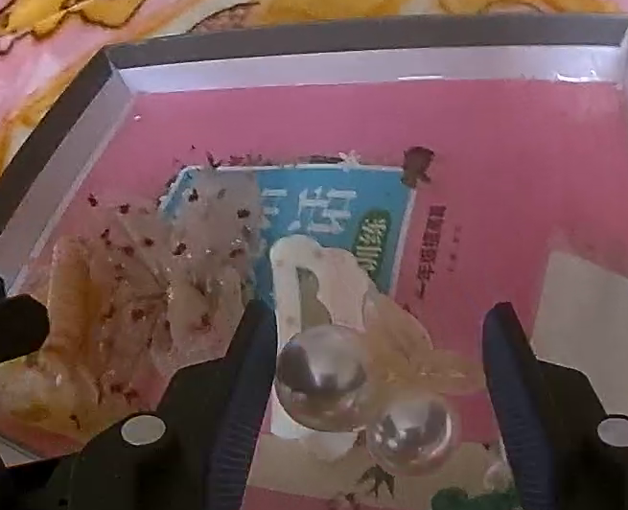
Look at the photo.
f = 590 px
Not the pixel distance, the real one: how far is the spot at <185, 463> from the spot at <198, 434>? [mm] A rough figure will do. around 6 mm
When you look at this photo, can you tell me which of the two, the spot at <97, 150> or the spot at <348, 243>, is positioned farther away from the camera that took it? the spot at <97, 150>
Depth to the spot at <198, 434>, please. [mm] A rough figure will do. around 82 mm
